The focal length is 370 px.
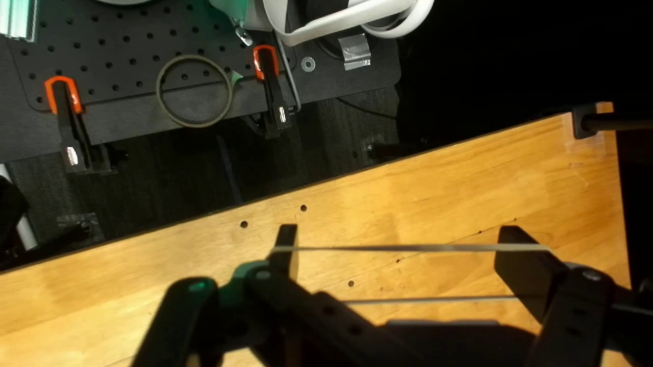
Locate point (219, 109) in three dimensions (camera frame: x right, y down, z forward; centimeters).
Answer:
(-13.3, -9.4, 46.0)

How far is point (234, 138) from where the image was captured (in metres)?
1.24

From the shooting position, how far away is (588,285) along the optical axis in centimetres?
10.1

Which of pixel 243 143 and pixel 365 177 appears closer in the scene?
pixel 365 177

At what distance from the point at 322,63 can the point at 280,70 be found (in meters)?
0.06

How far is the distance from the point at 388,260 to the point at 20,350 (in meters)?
0.46

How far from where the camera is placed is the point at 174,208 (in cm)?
121.6

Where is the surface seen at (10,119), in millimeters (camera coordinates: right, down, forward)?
(-346, -73, 408)

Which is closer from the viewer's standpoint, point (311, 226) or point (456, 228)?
point (311, 226)

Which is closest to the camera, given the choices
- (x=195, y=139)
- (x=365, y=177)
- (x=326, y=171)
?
(x=365, y=177)

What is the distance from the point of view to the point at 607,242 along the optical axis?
25.81 inches

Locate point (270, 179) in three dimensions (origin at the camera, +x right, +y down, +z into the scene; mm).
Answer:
(-198, -24, 1290)

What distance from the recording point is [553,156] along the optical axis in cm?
60.0

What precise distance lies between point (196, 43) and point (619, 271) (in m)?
0.79

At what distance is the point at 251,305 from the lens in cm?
10.8

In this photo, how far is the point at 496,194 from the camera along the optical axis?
580 mm

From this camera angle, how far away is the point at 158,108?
443 millimetres

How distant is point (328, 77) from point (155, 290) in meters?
0.35

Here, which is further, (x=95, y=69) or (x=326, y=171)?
(x=326, y=171)

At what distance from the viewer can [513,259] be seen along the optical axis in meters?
0.14

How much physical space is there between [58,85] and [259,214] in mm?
262

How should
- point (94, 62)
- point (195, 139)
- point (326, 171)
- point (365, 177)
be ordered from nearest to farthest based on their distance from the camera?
point (94, 62)
point (365, 177)
point (195, 139)
point (326, 171)

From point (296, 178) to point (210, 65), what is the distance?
879mm
